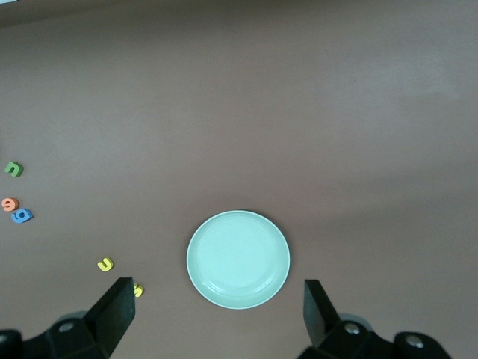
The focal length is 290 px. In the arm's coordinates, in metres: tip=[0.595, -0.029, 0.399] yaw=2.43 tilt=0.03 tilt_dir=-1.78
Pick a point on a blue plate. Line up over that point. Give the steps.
Blue plate: at (237, 259)
Where the gripper would land: (236, 193)
Gap right in the picture ≈ 0.001 m
Gap up in the picture ≈ -0.133 m
Picture right, in the arm's axes = (cos(yaw), sin(yaw)) = (cos(2.43), sin(2.43)) = (-0.757, 0.653)
Picture up, in the arm's axes = (-sin(yaw), cos(yaw)) = (-0.653, -0.757)
Move = gap right × picture right + gap up × picture up = 0.001 × (-0.757, 0.653) + (-0.133) × (-0.653, -0.757) = (0.086, 0.101) m
Goal = tip + move = (0.595, -0.029) + (0.086, 0.101) = (0.681, 0.072) m
Distance to move = √(0.086² + 0.101²) = 0.133 m
Lined up to begin with (within 0.02 m)? 0.133 ≥ 0.02, so no
